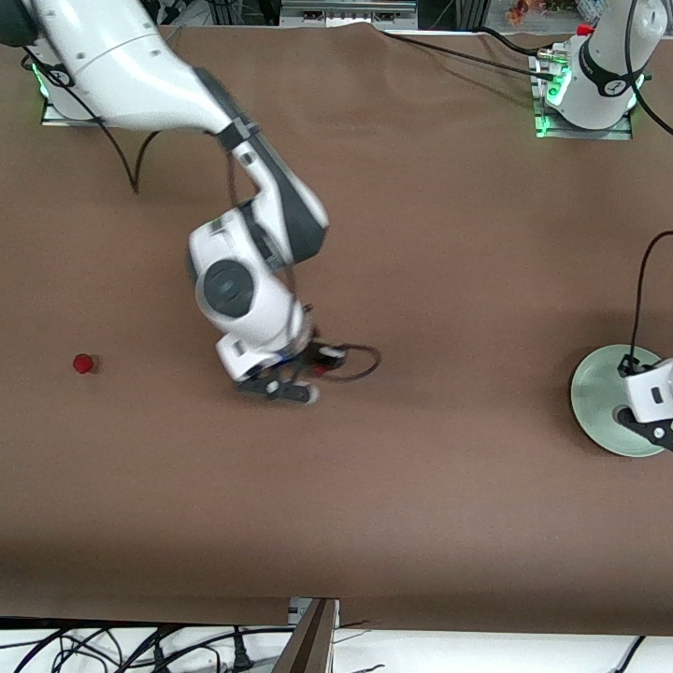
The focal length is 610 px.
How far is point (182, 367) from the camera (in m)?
1.09
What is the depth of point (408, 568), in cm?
98.3
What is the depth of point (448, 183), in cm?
120.9
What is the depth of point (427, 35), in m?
1.31
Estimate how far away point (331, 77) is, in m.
1.28
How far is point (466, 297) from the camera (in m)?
1.13
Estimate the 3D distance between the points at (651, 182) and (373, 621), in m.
0.98
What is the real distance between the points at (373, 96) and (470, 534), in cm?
86.9
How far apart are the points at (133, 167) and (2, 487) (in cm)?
64.2
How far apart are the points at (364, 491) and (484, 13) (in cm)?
177.2
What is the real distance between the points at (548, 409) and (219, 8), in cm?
176.8
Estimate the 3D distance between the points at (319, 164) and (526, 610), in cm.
88.2
